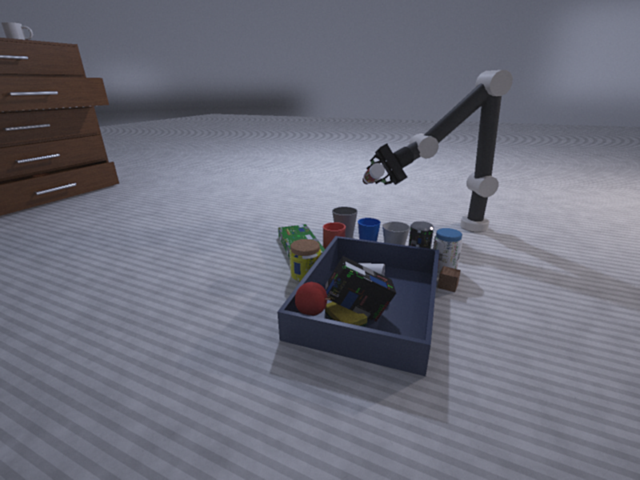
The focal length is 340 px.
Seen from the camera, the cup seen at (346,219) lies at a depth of 45 inches.
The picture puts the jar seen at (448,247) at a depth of 37 inches.
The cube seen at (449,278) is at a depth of 35 inches.
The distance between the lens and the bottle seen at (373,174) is 42 inches.
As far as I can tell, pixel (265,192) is 68 inches from the camera.
